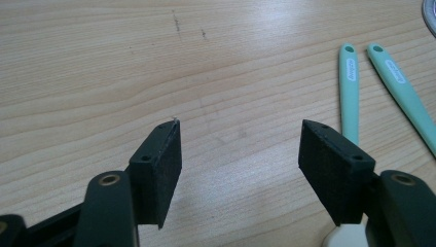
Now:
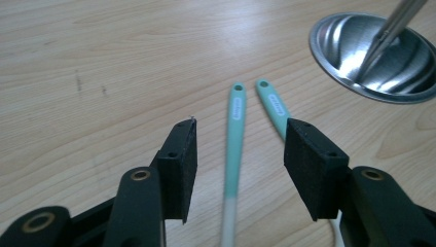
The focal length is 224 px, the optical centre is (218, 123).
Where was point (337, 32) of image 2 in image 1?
out of view
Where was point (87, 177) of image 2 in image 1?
[196, 116]
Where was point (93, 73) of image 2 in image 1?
[190, 15]
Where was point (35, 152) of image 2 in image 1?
[140, 85]
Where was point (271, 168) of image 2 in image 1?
[390, 136]
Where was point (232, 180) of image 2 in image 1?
hidden
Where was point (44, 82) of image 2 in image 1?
[142, 18]
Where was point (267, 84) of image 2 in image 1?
[382, 50]
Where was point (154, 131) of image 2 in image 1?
[261, 81]
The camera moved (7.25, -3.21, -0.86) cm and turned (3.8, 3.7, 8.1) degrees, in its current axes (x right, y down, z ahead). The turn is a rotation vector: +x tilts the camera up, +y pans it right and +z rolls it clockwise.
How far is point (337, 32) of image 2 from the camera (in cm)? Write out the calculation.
Match in image 1: out of view, so can't triangulate
Depth by eye ≈ 26.2 cm
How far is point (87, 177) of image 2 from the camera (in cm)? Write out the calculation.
Match in image 1: (196, 116)
Lens distortion: small
With the camera's turn undone = (196, 116) rotated by (-3.8, -3.7, -8.1) degrees = (182, 135)
Shift in x = 182 - 87 = 95 px
Pixels from centre = 182 - 218 = -36 px
Depth = (focal length * move right - pixels from centre * move ahead) / shift = (224 * 7.25 - (-36) * (-0.86)) / 95 = (1624 - 30.96) / 95 = 1593.04 / 95 = 16.8 cm
